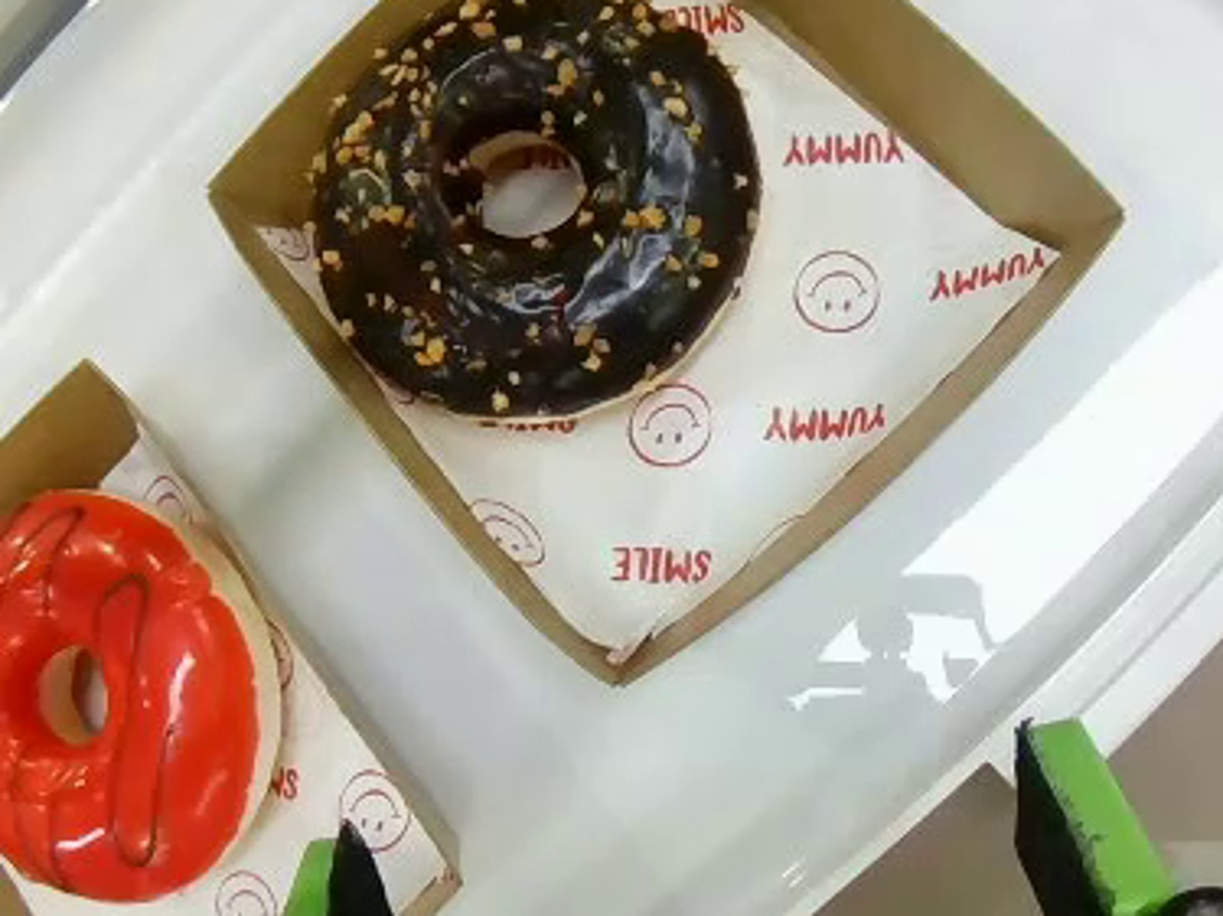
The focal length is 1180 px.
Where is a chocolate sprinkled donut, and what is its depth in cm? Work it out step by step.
Location: (490, 324)
Opposite edges: (314, 217), (759, 183)
Apparent size = √((759 - 314)² + (217 - 183)²) = 446 px
Actual size ≈ 9.1 cm
Depth = focal length · actual size / apparent size = 1180 · 9.1 / 446 = 24.1 cm
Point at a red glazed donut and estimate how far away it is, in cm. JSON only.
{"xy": [112, 819], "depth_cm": 22.8}
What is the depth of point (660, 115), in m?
0.22
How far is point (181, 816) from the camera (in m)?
0.23
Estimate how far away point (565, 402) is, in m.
0.23
